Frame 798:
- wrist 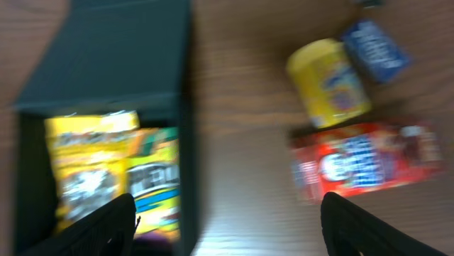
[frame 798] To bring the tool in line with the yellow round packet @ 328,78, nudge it right.
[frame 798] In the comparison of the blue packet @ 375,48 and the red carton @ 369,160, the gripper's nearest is the red carton.
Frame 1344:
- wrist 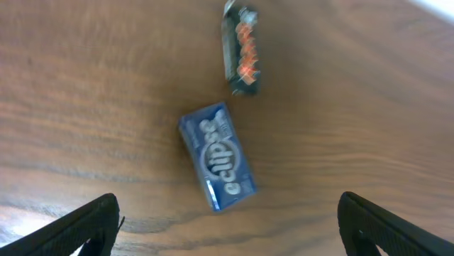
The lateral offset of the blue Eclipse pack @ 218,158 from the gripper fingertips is 6 millimeters to the left.
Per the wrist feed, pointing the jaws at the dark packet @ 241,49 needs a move up.
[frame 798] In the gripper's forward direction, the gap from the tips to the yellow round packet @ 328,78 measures 178 millimeters.
